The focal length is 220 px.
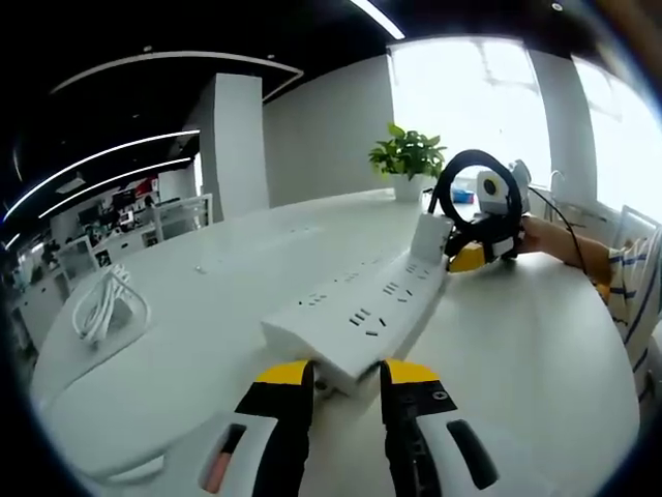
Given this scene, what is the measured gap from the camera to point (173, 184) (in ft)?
12.505

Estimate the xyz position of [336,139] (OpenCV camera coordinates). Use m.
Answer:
(-0.062, -1.563, 2.514)

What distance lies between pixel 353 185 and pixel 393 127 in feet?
5.932

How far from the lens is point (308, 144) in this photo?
2779 mm

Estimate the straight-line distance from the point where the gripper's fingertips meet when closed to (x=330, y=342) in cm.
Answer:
1.2

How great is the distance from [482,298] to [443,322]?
66 mm

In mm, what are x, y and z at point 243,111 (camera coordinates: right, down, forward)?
(-1378, -2103, 2327)

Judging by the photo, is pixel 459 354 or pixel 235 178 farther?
pixel 235 178

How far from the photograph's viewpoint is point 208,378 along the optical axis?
124 millimetres

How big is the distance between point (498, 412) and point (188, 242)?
0.719 metres

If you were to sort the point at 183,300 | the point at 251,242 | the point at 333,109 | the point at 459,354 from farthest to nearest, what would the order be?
the point at 333,109 → the point at 251,242 → the point at 183,300 → the point at 459,354

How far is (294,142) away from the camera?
2.896 meters

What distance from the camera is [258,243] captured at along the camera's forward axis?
44.1 centimetres

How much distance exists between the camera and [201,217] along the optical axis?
129.3cm

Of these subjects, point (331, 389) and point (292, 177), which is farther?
point (292, 177)

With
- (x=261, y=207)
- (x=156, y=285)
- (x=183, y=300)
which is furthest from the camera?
(x=261, y=207)

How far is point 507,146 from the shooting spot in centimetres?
143.7

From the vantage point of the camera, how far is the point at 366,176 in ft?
8.216

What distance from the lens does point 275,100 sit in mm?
2781

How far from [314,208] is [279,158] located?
286.9 cm

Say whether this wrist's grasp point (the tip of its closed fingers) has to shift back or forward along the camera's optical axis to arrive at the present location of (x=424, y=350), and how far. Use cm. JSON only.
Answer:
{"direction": "forward", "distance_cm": 2.3}

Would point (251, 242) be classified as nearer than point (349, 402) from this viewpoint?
No

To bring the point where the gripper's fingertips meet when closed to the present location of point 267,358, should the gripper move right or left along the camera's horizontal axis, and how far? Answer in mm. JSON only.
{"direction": "left", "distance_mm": 53}

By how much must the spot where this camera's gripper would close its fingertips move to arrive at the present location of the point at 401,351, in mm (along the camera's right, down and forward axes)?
(47, 17, 24)

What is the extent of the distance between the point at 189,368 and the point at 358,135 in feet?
9.033

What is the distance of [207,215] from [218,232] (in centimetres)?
95.5

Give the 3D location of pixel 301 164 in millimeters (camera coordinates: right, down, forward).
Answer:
(-588, -1422, 2969)
